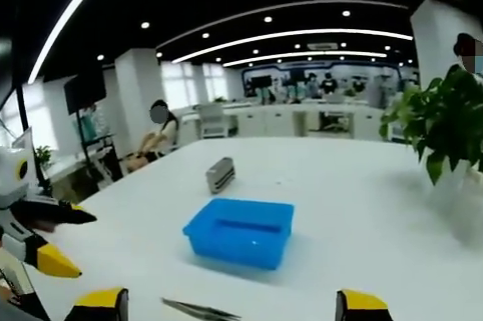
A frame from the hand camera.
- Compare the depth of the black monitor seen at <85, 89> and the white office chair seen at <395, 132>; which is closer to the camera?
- The black monitor.
